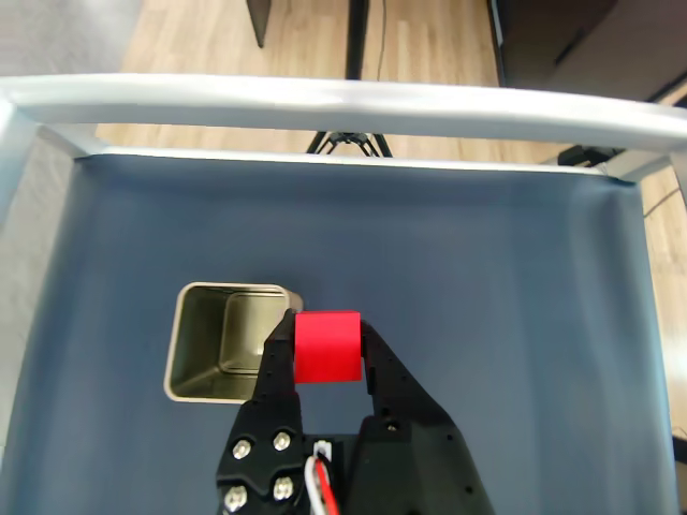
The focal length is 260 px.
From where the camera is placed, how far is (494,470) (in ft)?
0.82

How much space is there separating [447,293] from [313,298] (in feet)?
0.47

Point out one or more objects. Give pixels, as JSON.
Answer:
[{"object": "container", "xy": [204, 350]}, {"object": "red cube", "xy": [327, 344]}]

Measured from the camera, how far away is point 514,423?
260 mm

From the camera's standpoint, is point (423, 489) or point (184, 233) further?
point (184, 233)

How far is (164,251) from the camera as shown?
290 mm

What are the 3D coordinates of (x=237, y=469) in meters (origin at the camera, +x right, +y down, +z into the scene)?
(-0.026, 0.056, 0.069)

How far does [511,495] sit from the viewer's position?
0.25 metres

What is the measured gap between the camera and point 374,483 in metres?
0.07

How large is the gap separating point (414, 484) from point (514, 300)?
28.2cm

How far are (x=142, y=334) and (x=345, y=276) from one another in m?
0.22

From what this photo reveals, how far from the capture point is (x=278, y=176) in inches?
12.33

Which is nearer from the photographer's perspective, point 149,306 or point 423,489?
point 423,489

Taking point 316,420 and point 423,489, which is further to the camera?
point 316,420

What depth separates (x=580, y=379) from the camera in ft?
0.89

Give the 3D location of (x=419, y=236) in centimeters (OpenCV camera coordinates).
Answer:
(9.5, -2.3, 29.9)

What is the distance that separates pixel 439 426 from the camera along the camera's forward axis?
78 mm

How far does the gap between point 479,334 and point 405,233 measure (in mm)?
131
